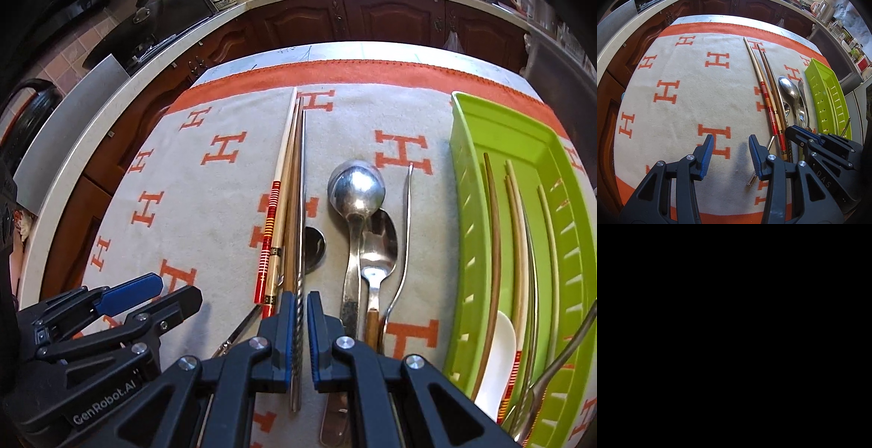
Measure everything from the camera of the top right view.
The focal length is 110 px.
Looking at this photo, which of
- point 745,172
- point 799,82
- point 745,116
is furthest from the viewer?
point 799,82

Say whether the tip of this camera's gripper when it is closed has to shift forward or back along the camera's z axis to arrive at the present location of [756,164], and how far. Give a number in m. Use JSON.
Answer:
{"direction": "back", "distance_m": 0.048}

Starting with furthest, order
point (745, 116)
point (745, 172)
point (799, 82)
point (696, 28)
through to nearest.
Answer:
point (696, 28), point (799, 82), point (745, 116), point (745, 172)

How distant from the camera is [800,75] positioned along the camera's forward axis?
0.225 metres

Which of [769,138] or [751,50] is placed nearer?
[769,138]

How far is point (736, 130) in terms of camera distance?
6.23 inches

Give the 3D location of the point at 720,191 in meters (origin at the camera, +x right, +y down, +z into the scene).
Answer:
(-0.016, 0.122, 0.122)

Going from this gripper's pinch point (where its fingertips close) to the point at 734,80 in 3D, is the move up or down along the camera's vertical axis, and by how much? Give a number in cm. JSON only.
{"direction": "up", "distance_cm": 8.7}

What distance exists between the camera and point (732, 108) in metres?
0.170

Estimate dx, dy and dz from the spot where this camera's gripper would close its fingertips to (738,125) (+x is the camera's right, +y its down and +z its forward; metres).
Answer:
(0.011, -0.010, 0.031)

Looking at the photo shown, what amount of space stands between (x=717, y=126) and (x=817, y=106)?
0.224 metres

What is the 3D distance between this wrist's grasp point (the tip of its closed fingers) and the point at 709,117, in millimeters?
49

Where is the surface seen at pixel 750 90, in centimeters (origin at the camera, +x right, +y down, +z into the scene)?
(3.4, -3.3, 18.6)

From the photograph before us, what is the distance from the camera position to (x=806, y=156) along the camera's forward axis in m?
0.094

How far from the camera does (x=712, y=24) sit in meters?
0.265

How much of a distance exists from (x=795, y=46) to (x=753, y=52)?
21.4 centimetres

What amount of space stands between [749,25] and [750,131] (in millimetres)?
365

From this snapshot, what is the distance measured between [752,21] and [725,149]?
0.457m

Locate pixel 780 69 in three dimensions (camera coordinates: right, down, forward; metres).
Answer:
(0.116, -0.092, 0.219)

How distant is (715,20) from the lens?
0.285 meters

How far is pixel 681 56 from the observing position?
199 mm

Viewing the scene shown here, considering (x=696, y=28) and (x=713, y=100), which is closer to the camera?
(x=713, y=100)

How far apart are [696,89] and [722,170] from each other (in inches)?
5.37

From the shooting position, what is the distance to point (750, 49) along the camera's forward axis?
0.738 feet

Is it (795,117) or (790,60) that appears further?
(790,60)

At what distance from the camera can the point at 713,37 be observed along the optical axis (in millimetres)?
235

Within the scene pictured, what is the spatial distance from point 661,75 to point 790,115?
267 mm
